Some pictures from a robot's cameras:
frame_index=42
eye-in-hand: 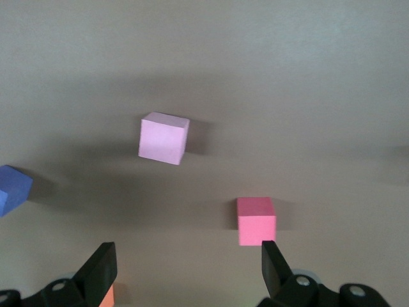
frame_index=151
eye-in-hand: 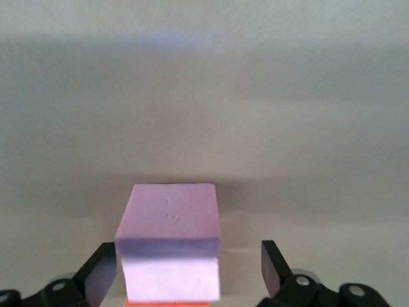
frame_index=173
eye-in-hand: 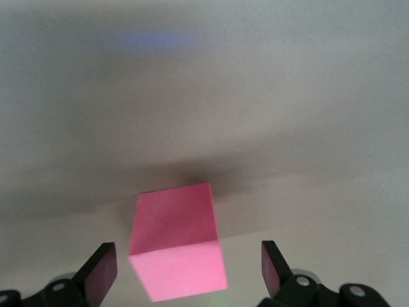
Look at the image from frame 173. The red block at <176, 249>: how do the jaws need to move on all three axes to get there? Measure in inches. 0.3 inches to the left, 0.0 inches down and 0.2 inches back, relative to the hand.
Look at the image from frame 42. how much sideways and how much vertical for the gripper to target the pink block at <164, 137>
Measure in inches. Translate 1.9 inches to the left and 2.4 inches up.
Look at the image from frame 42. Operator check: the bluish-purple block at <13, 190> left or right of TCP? The answer is left.
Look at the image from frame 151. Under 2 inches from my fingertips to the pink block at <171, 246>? Yes.
